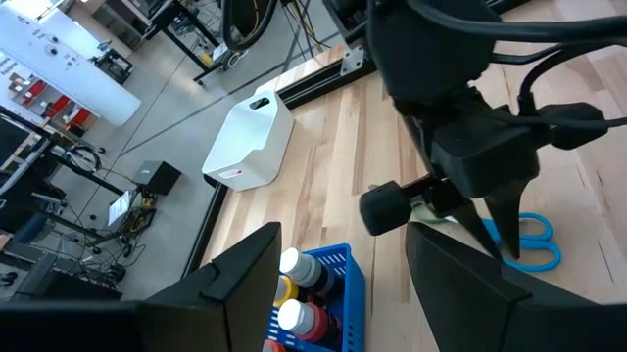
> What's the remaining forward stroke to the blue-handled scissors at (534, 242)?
155 mm
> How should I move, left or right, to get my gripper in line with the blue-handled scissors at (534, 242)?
right
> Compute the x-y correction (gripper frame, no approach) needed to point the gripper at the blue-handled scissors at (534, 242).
right by 189 mm and down by 98 mm
